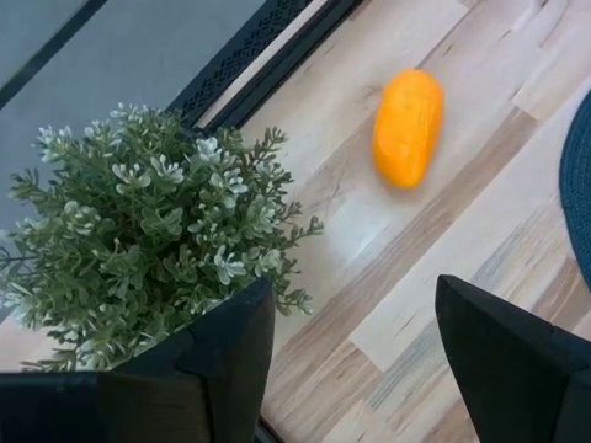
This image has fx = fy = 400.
If you swept your gaze across the photo from one side edge to the other, which edge, right or left, should you start from to reach the bushy potted plant at column 161, row 227 as early as possible?
Answer: Left.
In OpenGL-style texture coordinates with v = 0 at the bottom of the image, which has the smaller v, the orange pepper at column 408, row 122 or the bushy potted plant at column 161, row 227?
Answer: The bushy potted plant.
Dragging both straight at the camera, does the bushy potted plant at column 161, row 227 reach it after the orange pepper at column 408, row 122?
Answer: No.
Suppose the camera were aimed squarely at the orange pepper at column 408, row 122. Which way, left or right, should it pan to center the bushy potted plant at column 161, row 227?
Answer: Left.
